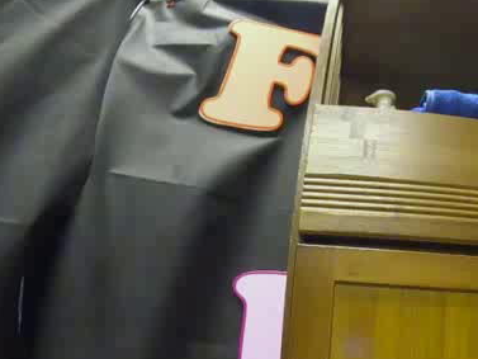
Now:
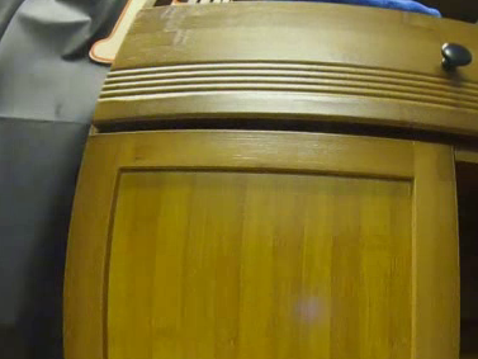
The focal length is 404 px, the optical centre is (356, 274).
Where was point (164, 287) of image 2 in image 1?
out of view
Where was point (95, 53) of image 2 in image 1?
[206, 113]
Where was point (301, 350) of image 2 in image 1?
out of view
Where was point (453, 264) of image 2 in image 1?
out of view
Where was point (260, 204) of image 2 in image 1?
[458, 319]
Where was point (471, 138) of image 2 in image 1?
out of view
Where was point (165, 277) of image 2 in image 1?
out of view
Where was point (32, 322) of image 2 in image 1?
out of view
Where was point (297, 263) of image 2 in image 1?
out of view
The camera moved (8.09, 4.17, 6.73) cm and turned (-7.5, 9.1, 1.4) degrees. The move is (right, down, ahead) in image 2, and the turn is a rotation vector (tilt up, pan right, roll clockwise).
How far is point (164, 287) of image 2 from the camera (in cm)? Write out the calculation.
In image 1: out of view, so can't triangulate
Depth ≈ 20.8 cm
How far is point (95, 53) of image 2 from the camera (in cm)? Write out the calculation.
In image 1: (206, 113)
Lens distortion: too large to triangulate
Depth ≈ 50.4 cm
